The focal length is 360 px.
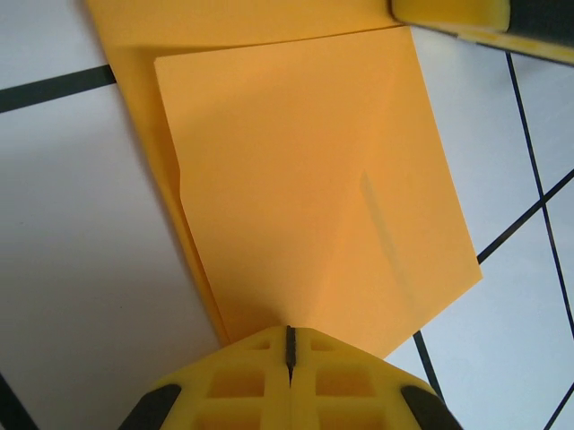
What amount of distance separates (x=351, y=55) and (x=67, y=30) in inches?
2.85

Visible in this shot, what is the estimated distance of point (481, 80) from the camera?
0.462ft

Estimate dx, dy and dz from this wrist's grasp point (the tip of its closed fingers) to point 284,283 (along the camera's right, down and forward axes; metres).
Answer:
(-0.002, -0.016, 0.001)

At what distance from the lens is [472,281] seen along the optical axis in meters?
0.14

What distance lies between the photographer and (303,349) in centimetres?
7.8

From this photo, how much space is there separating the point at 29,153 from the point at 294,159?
59mm

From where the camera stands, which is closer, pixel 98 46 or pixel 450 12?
pixel 98 46

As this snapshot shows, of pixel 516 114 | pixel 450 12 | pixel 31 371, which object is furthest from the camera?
pixel 516 114

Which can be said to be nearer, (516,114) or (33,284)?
(33,284)

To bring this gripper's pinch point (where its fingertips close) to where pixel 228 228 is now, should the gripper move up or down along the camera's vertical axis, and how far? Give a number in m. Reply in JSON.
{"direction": "up", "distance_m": 0.031}

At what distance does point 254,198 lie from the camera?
0.293ft

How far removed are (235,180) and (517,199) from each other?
0.13 m

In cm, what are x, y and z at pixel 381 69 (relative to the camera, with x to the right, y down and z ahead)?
(3.0, -4.6, 11.1)

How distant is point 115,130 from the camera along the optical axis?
75mm

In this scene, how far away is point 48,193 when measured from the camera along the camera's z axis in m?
0.07

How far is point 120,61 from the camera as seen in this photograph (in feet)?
0.24

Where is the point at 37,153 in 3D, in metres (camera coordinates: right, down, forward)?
(-0.048, -0.012, 0.068)

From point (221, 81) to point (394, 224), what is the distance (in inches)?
2.72

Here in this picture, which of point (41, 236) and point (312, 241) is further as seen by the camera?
point (312, 241)

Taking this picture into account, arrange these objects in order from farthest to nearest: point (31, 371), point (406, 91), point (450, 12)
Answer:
1. point (406, 91)
2. point (450, 12)
3. point (31, 371)

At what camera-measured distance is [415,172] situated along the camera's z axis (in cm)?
12.1

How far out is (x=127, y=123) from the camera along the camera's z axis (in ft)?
0.25

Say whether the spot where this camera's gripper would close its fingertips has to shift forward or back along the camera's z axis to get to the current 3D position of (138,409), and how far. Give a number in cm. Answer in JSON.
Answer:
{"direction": "back", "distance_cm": 3.7}

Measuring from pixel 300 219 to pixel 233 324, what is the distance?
0.105ft

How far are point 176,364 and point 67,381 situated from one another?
0.02 metres

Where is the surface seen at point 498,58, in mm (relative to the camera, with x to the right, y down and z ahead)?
(89, -66, 147)

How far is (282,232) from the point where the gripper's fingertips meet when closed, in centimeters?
3.0
